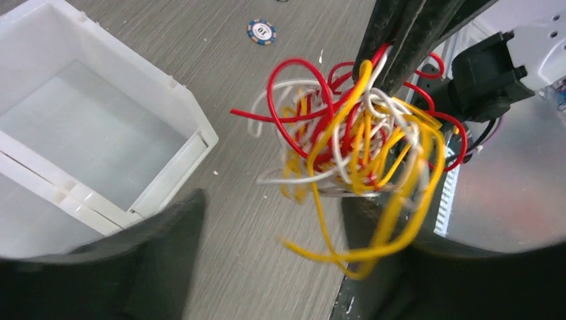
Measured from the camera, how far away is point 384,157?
0.351 feet

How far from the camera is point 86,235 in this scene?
261 mm

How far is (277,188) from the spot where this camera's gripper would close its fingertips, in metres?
0.193

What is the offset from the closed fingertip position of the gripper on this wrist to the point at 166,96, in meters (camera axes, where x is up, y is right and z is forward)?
(0.077, -0.102, 0.111)

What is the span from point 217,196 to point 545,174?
0.605 meters

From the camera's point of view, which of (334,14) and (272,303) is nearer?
(272,303)

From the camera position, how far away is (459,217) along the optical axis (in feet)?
1.403

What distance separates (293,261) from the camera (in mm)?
324

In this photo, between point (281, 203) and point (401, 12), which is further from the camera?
point (281, 203)

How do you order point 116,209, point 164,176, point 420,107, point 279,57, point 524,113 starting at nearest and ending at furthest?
point 116,209 → point 164,176 → point 279,57 → point 420,107 → point 524,113

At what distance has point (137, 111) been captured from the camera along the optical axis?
30.8 cm

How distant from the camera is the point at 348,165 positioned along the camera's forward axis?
107 millimetres

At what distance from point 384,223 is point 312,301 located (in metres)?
0.259

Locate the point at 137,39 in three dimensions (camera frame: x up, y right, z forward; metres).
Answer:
(0.141, -0.169, 0.332)

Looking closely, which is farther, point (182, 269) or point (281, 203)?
point (281, 203)

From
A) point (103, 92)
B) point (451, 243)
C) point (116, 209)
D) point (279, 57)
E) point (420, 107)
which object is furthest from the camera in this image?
point (420, 107)

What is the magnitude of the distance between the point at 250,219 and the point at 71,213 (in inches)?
6.59

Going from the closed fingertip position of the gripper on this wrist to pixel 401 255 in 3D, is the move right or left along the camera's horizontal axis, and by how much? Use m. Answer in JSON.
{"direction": "right", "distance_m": 0.036}

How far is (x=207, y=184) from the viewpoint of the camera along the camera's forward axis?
31.4 cm

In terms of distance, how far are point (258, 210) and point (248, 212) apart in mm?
12

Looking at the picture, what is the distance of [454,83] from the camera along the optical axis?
1.250 ft

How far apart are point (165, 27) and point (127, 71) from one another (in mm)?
123

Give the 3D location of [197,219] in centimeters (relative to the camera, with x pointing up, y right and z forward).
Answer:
(-2.7, -3.9, 13.4)

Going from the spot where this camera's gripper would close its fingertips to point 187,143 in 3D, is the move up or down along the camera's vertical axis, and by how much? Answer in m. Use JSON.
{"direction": "up", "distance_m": 0.035}

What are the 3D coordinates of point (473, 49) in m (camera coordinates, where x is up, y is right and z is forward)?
(0.137, 0.234, 0.351)

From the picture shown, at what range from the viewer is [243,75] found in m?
0.369
